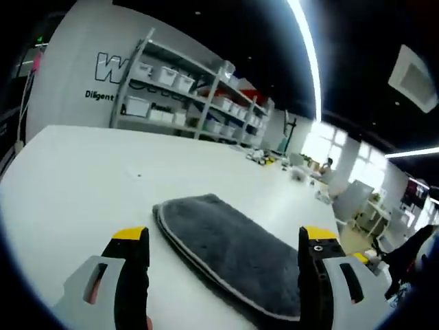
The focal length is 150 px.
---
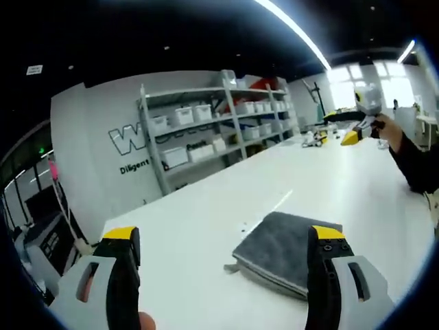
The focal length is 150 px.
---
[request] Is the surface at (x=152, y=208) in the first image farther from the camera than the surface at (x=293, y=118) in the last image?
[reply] nope
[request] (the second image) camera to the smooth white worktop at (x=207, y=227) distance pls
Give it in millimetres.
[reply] 434 mm
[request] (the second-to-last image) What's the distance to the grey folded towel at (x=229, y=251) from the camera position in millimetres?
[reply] 206 mm
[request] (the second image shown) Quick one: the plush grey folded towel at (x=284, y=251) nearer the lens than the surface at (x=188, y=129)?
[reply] yep
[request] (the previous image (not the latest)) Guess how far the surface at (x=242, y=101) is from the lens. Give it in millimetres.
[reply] 3656 mm
